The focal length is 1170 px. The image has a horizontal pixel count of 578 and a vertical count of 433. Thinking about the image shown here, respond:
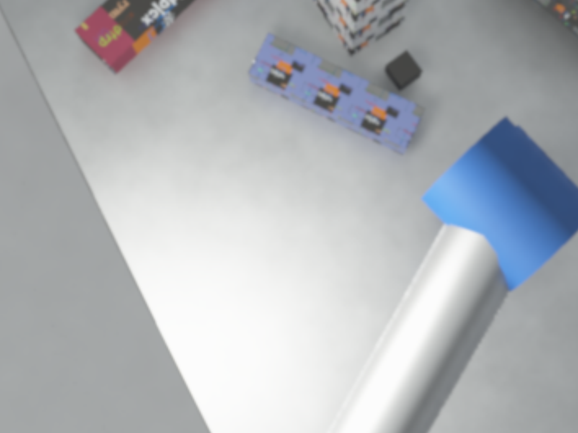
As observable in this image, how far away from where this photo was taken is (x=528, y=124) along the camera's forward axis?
1227mm

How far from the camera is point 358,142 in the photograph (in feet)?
4.031

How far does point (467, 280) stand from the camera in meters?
0.742

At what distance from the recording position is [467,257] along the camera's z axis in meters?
0.741

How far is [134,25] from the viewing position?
1.211 meters

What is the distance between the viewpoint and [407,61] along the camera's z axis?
3.973ft

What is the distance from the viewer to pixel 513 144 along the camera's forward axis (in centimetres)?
73.7

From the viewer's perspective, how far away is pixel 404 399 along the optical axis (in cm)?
75.4
